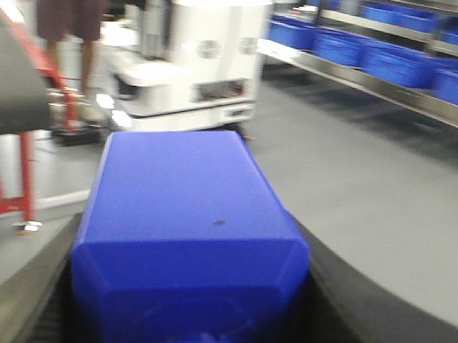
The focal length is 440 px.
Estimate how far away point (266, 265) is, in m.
0.091
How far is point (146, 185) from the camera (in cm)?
11.3
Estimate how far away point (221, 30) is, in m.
2.002
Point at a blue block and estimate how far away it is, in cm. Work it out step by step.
Position in the image: (190, 250)
Edge pixels: (72, 250), (296, 229)
Size in pixels = √((296 - 72)² + (250 - 229)²) = 225 px
True size ≈ 4.8 cm
Depth = focal length · true size / size in pixels = 440 · 4.8 / 225 = 9.4 cm
